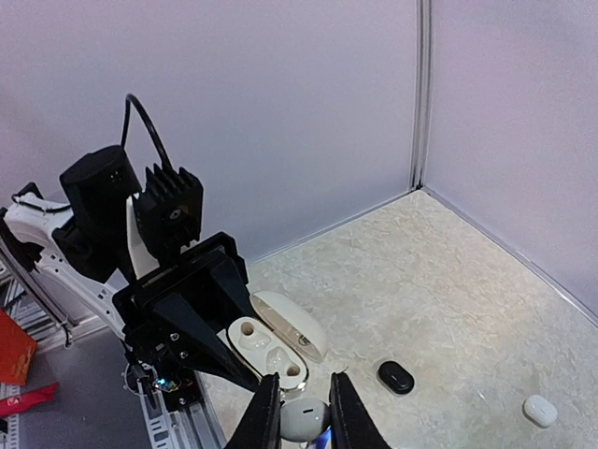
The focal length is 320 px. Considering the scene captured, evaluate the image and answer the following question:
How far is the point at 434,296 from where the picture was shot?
0.586 metres

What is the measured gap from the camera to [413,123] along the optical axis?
796 millimetres

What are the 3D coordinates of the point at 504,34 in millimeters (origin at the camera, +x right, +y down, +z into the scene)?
(407, -377, 468)

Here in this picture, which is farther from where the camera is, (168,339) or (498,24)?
(498,24)

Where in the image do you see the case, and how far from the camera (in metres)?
(269,354), 0.154 metres

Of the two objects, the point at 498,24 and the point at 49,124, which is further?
the point at 498,24

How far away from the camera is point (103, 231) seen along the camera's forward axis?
0.760 ft

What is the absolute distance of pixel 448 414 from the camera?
0.402 metres

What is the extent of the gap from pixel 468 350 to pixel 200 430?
0.480 metres

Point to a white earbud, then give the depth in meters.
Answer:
(305, 420), 0.083 meters

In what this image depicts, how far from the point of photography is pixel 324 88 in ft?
2.046

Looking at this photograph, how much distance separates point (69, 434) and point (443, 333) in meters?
0.736

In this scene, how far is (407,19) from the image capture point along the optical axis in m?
0.613

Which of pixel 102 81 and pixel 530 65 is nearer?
pixel 102 81

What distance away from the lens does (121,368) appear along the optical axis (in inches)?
20.53

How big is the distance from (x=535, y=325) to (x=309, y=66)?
684 millimetres

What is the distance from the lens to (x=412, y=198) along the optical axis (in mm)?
838

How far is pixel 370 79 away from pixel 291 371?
26.37 inches

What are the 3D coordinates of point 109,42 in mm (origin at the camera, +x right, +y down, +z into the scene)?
(-304, -288, 389)
